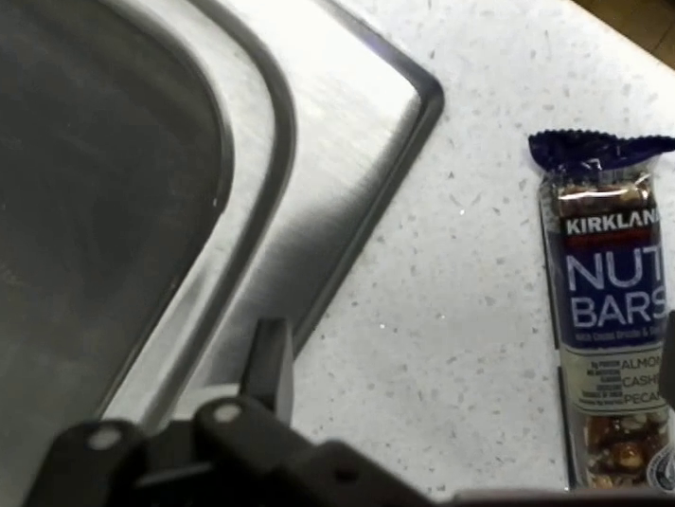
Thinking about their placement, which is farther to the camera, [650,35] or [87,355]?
[650,35]

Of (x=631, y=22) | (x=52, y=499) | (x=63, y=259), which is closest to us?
(x=52, y=499)

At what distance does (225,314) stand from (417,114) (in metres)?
0.099

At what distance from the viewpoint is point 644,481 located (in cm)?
23.5

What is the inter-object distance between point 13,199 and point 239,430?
1.090 ft

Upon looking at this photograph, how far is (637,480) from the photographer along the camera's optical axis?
23.5 centimetres

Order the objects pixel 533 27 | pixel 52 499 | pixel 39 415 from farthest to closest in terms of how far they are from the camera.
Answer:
pixel 39 415
pixel 533 27
pixel 52 499

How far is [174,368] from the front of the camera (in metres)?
0.263

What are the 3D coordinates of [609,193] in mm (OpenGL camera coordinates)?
(85, 19, -214)

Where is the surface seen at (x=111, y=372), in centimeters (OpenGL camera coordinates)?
(-13.3, -7.0, -40.7)

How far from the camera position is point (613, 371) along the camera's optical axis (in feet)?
0.732

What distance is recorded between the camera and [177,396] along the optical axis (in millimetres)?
263

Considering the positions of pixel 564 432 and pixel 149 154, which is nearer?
pixel 564 432

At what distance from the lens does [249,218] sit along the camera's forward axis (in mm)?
247

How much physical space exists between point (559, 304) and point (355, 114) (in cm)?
9.3

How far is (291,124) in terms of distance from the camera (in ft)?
0.774

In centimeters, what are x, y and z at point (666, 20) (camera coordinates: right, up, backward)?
(47.4, 33.5, -99.3)

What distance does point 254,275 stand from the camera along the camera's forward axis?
248 mm

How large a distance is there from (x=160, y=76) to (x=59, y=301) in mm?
144

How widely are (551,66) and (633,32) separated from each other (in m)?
0.897

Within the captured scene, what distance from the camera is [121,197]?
0.381 metres

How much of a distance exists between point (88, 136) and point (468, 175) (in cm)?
23.2

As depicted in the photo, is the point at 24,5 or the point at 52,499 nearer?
the point at 52,499
